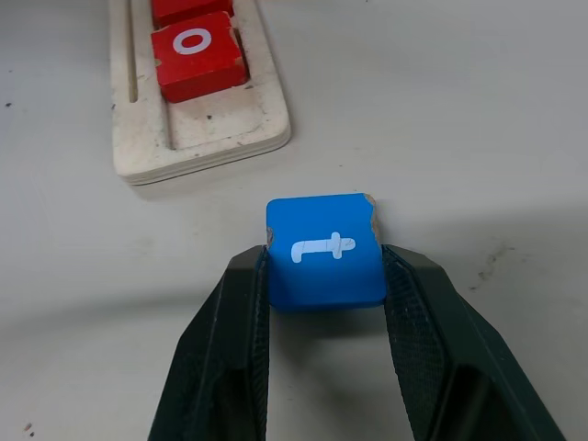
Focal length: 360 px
(1) So how far away from us is the spot at pixel (x=103, y=298) in this picture? Round it.
Solution: 11 centimetres
(2) So how far away from us is the spot at pixel (x=175, y=147) in this picture? Round it.
Solution: 12 centimetres
(3) So how far away from us is the spot at pixel (x=574, y=281) in this picture? Round it.
Solution: 10 centimetres
(4) So how far away from us is the spot at pixel (x=277, y=393) in this picture? Round it.
Solution: 9 centimetres
(5) So how far away from us is the spot at pixel (x=231, y=216) in this picture? Round it.
Solution: 11 centimetres
(6) So how far away from us is the spot at pixel (x=312, y=382) in this picture? Round it.
Solution: 9 centimetres
(7) Tell me the distance from the camera to the spot at pixel (x=220, y=222). Round it.
Solution: 11 centimetres
(8) Please compute the straight-line distance between the spot at pixel (x=220, y=222) and the spot at pixel (x=312, y=382). Round it.
Solution: 5 centimetres
